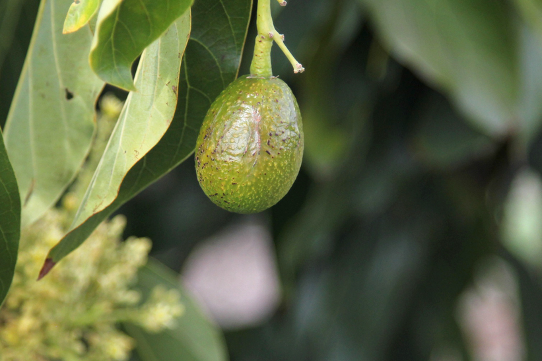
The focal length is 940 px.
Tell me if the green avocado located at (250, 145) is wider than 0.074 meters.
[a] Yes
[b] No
b
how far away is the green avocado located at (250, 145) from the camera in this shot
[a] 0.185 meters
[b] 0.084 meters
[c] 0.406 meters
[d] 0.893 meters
c
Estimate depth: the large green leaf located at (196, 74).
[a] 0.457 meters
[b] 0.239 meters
a
